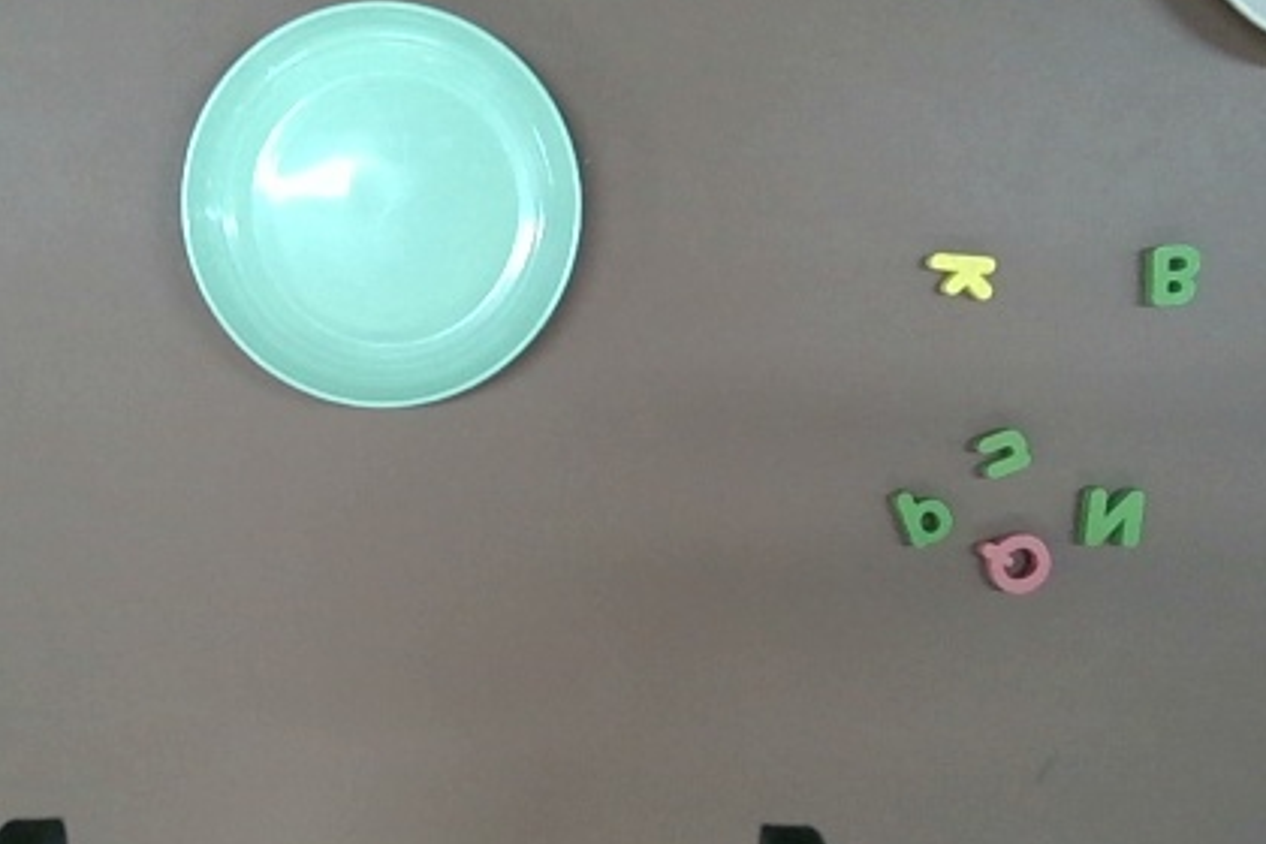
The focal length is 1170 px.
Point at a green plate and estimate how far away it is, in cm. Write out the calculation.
Position in the image: (378, 182)
Edge pixels: (381, 1), (381, 405)
Apparent size = 405 − 1 = 404 px
Physical size ≈ 19.9 cm
Depth = focal length × physical size / apparent size = 1170 × 19.9 / 404 = 57.6 cm
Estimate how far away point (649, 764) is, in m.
0.66
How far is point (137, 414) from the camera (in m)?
0.62
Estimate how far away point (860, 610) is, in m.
0.64
